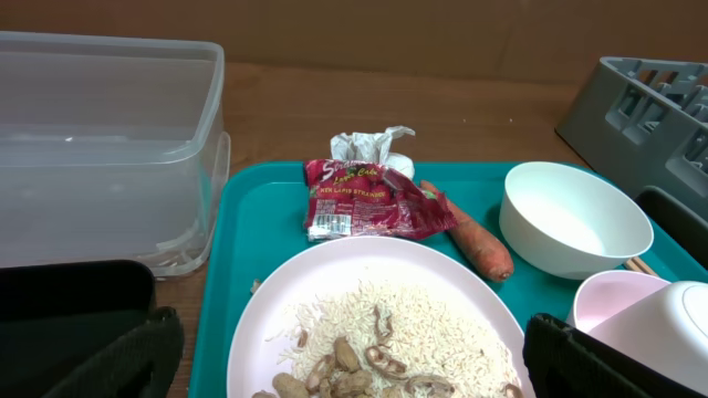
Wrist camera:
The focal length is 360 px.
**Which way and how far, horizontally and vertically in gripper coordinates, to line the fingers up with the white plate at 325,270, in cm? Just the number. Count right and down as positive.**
[-2.2, 9.1]

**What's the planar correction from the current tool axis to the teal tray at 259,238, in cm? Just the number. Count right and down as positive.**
[-8.0, 8.8]

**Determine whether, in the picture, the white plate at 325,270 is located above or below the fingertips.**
above

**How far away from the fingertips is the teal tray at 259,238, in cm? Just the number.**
21.9

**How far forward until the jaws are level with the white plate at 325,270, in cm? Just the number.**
14.5

